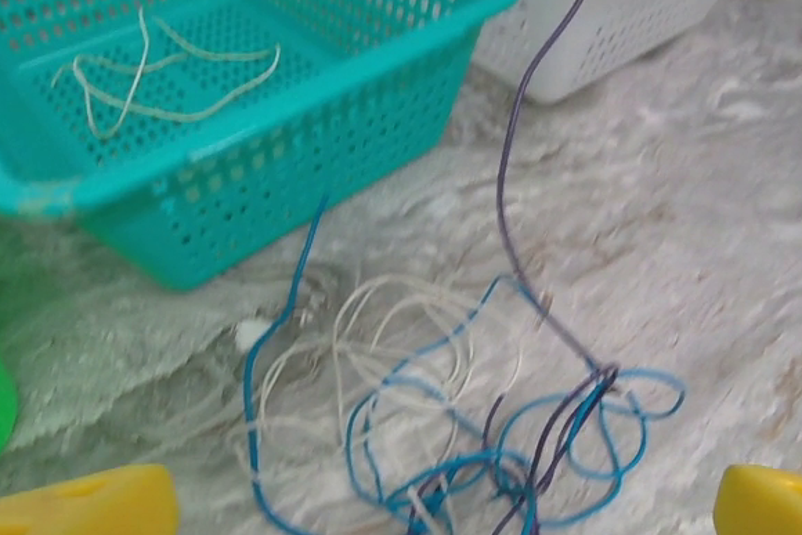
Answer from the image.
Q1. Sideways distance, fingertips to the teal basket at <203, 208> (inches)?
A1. left 4.2

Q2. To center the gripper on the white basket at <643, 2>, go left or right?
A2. right

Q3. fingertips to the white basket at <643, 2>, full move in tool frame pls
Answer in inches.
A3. right 4.9, then up 3.6, then forward 12.3

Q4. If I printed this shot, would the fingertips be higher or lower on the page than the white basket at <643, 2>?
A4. Lower

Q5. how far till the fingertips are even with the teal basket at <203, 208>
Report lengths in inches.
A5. 6.3

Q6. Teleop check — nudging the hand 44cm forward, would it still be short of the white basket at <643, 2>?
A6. No

